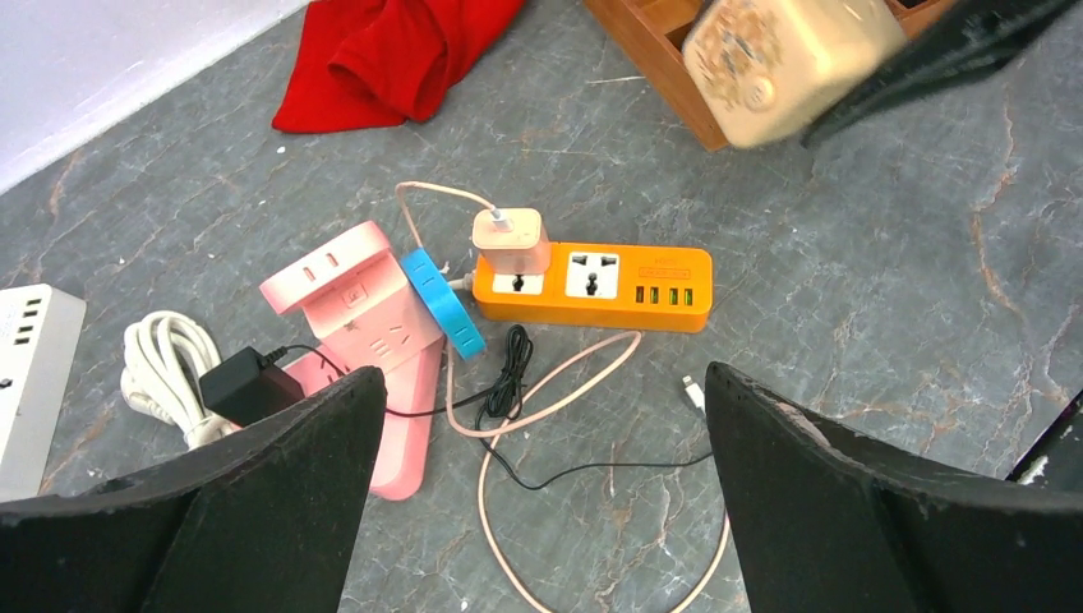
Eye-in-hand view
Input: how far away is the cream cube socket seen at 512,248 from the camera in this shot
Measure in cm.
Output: 33.4
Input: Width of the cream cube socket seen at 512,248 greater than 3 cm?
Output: Yes.
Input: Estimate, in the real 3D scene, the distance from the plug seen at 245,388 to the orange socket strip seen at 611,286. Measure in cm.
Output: 22.5
